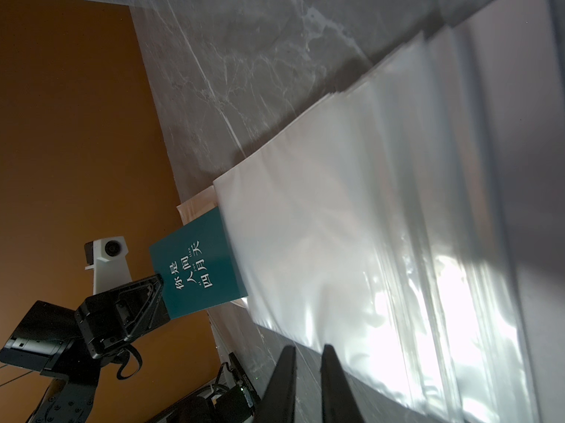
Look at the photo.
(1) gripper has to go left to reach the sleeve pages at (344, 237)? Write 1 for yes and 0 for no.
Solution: 0
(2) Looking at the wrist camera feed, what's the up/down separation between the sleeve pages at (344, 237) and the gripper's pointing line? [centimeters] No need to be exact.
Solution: up: 2
